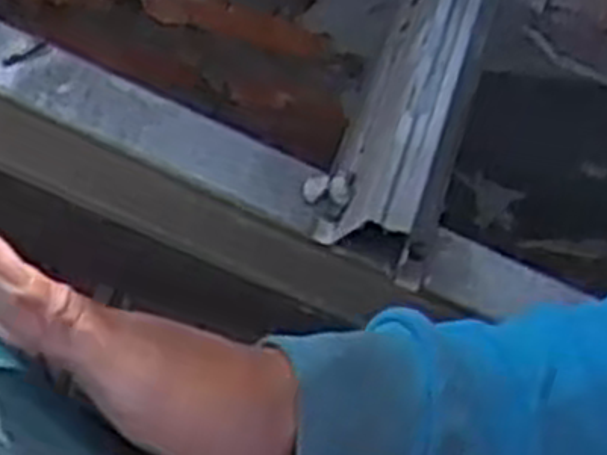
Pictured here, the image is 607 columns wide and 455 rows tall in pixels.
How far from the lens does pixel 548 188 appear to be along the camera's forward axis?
93.1 centimetres

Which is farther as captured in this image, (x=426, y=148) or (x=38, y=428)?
(x=426, y=148)

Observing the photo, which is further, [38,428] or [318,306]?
[318,306]

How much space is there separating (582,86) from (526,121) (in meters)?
0.059

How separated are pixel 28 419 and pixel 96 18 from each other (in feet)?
2.043

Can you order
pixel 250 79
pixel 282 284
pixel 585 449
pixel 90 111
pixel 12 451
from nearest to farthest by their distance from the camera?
pixel 12 451, pixel 585 449, pixel 90 111, pixel 282 284, pixel 250 79

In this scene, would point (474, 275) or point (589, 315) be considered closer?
point (589, 315)

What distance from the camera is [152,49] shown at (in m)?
0.942

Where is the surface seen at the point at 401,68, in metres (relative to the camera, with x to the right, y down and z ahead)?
(0.055, -0.088, 0.667)

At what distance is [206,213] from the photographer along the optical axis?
2.100 feet

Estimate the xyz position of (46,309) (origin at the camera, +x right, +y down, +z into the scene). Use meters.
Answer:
(-0.074, 0.023, 0.348)

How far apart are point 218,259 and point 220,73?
29.9cm

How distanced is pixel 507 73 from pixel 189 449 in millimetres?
516

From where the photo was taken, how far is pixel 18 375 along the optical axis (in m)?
0.367

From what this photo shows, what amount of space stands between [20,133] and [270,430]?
0.976ft

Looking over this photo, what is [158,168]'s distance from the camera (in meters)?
0.619

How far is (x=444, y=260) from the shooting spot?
0.637 meters

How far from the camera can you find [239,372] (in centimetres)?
38.5

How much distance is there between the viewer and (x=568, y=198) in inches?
36.97

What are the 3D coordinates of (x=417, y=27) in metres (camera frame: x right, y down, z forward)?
(0.064, -0.112, 0.674)

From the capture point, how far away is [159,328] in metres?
0.379

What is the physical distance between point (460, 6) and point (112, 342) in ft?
1.206

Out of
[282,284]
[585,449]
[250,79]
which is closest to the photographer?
[585,449]
